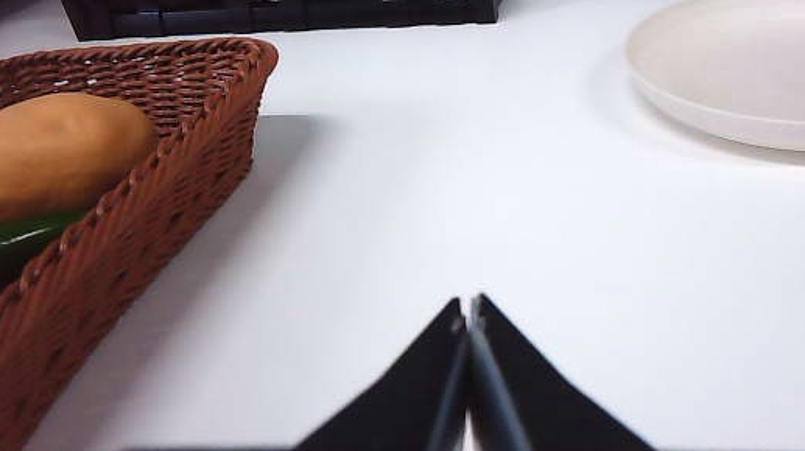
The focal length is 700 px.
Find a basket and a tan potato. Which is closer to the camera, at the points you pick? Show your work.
Basket: pixel (30, 336), depth ~ 23.3 cm
Tan potato: pixel (50, 151), depth ~ 32.2 cm
Compare the depths: 23.3 < 32.2
Closer to the camera: basket
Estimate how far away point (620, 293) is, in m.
0.291
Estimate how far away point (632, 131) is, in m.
0.401
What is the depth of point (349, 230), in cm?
35.5
